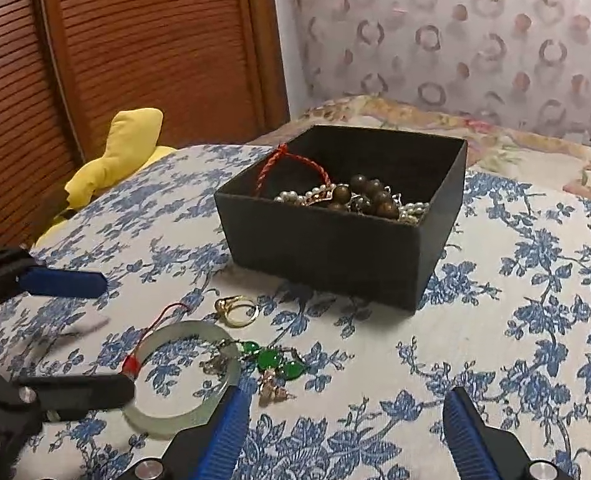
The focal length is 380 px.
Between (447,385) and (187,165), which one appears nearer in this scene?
(447,385)

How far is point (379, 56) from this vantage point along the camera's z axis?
195.1cm

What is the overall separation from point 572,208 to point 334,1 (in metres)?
2.109

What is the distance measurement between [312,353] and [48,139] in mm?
906

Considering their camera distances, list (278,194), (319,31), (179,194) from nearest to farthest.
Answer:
(278,194)
(179,194)
(319,31)

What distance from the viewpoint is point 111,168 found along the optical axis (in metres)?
0.643

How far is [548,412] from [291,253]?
0.532ft

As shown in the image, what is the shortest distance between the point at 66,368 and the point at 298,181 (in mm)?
221

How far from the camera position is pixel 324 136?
311 millimetres

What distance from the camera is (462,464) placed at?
0.083m

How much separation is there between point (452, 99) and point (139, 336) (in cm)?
206.1

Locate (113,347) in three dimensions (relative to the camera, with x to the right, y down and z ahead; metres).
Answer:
(-0.118, 0.063, 0.219)

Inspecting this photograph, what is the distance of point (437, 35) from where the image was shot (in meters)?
1.716

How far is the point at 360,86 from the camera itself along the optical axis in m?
2.117

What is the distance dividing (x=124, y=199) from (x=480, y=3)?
1917 mm

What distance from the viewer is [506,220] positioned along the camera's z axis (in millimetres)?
261

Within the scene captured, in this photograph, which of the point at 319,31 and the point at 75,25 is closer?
the point at 75,25

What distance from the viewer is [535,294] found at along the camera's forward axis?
194mm

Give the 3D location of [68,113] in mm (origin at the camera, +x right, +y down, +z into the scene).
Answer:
(-550, -321, 776)

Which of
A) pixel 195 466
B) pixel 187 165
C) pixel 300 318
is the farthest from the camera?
pixel 187 165

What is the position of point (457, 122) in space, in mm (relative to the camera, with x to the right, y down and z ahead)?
(564, -443, 1259)

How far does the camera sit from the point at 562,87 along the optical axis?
58.49 inches
